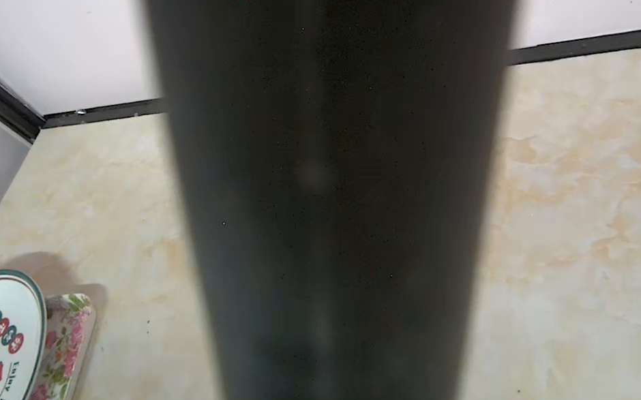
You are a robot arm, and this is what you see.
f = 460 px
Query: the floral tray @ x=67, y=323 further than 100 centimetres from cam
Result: No.
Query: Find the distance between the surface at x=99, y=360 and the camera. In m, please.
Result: 0.502 metres.
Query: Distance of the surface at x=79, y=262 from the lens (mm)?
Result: 573 millimetres.
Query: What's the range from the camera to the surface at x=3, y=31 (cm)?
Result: 60.8 centimetres.
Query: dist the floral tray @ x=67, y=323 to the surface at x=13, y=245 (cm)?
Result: 16.9 centimetres.
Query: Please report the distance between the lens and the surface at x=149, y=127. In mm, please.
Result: 641 millimetres.
